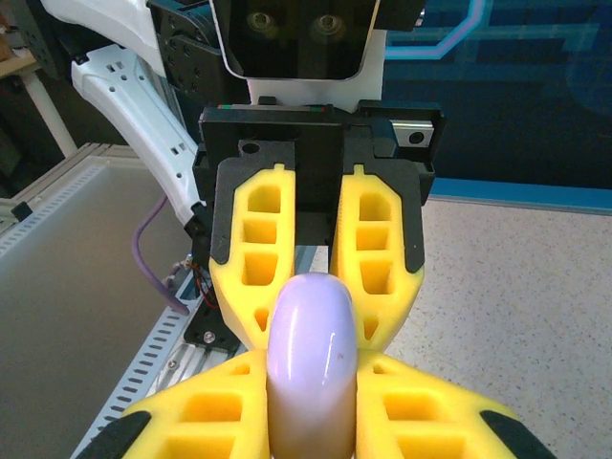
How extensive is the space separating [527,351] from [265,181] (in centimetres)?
41.5

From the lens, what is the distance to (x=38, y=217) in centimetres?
67.6

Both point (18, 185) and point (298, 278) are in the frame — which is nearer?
point (298, 278)

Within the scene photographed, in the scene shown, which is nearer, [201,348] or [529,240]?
[201,348]

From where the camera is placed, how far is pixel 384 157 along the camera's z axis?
0.127 meters

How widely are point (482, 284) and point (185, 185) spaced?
385 millimetres

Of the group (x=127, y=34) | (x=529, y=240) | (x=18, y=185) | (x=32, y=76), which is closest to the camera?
(x=127, y=34)

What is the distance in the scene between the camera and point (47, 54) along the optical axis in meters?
0.362

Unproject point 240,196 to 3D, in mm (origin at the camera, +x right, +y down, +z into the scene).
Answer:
(-21, -12, 119)

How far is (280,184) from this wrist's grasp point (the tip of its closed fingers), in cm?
5.8

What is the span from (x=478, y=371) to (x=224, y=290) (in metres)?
0.382

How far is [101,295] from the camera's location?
20.71 inches

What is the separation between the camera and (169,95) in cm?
64.2

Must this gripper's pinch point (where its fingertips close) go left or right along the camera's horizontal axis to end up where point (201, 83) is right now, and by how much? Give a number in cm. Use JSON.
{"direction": "left", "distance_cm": 7.1}

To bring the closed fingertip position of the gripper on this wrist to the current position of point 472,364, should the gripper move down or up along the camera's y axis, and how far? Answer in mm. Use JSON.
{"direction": "down", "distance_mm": 109}

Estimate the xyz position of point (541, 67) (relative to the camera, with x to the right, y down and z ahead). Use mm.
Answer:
(335, -238, 530)

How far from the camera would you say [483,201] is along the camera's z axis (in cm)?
61.9

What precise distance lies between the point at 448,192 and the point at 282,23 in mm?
607

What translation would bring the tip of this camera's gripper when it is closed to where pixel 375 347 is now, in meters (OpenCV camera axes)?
(0.017, -0.003, 0.011)

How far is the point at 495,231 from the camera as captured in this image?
21.84 inches

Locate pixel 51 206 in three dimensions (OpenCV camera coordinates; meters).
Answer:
(-0.484, -0.052, 0.699)

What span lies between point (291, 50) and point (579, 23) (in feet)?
1.875

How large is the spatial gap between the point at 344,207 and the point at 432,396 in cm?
6.4

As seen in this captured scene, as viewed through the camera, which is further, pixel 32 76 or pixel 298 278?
pixel 32 76

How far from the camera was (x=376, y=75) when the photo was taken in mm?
139

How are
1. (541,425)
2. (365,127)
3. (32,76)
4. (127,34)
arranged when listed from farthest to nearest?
(32,76) > (541,425) > (127,34) > (365,127)

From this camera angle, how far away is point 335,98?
147 millimetres
